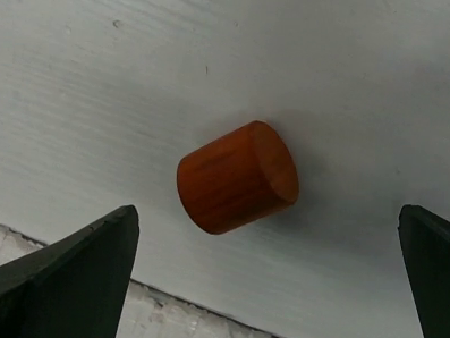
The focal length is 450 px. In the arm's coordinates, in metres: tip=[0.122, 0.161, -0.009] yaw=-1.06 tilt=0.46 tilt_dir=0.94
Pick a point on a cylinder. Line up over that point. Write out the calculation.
Cylinder: pixel (239, 179)
Going straight down, the gripper lands at: (271, 205)
Gap right in the image ≈ -0.005 m
Gap up in the image ≈ 0.020 m
Image right, in the arm's axes = (cos(yaw), sin(yaw)) = (cos(-1.06), sin(-1.06)) = (0.489, -0.872)
Image up, in the arm's axes = (-sin(yaw), cos(yaw)) = (0.872, 0.489)
Move = gap right × image right + gap up × image up = -0.005 × (0.489, -0.872) + 0.020 × (0.872, 0.489) = (0.015, 0.014) m
New position = tip + move = (0.122, 0.161) + (0.015, 0.014) = (0.137, 0.175) m
Length of the move = √(0.015² + 0.014²) = 0.021 m
Lined up to begin with (within 0.02 m)? 0.021 ≥ 0.02, so no
